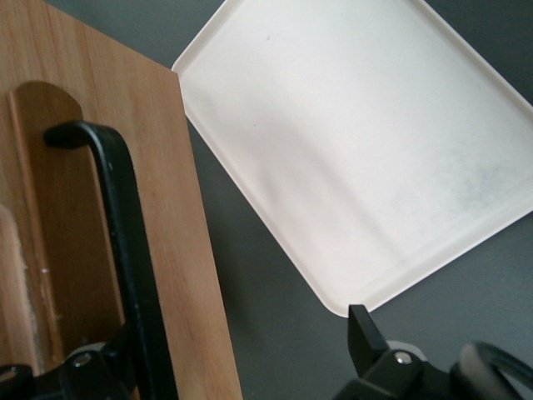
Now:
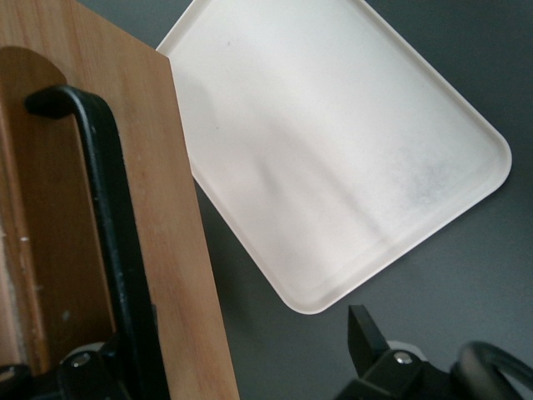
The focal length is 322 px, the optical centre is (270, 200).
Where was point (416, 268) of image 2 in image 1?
[465, 274]
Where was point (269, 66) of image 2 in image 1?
[311, 62]
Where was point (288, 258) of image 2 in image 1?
[328, 261]
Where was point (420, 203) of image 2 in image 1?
[472, 207]
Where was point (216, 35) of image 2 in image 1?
[255, 29]
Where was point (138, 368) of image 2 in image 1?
on the gripper
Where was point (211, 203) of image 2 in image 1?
[247, 203]
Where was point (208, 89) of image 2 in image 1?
[245, 85]
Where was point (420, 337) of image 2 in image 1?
[467, 343]
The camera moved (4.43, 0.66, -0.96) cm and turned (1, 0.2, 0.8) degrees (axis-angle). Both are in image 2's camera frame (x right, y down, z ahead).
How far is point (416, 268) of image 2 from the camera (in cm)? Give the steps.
Match in image 1: (465, 274)
Lens distortion: small
Without the rotation = (465, 274) rotated by (-1, -0.2, -0.8) degrees = (465, 277)
Shift in x = 465 − 416 = 49 px
Pixels from centre = 465 − 270 = 195 px
Depth = (focal length × move right − pixels from centre × move ahead) ÷ shift = (322 × 4.43 − 195 × (-0.96)) ÷ 49 = (1426.46 − (-187.2)) ÷ 49 = 1613.66 ÷ 49 = 32.9 cm
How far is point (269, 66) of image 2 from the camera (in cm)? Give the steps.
Match in image 1: (311, 62)
Lens distortion: small
Without the rotation = (311, 62) rotated by (-1, -0.2, -0.8) degrees = (308, 68)
Shift in x = 308 − 269 = 39 px
Pixels from centre = 308 − 270 = 38 px
Depth = (focal length × move right − pixels from centre × move ahead) ÷ shift = (322 × 4.43 − 38 × (-0.96)) ÷ 39 = (1426.46 − (-36.48)) ÷ 39 = 1462.94 ÷ 39 = 37.5 cm
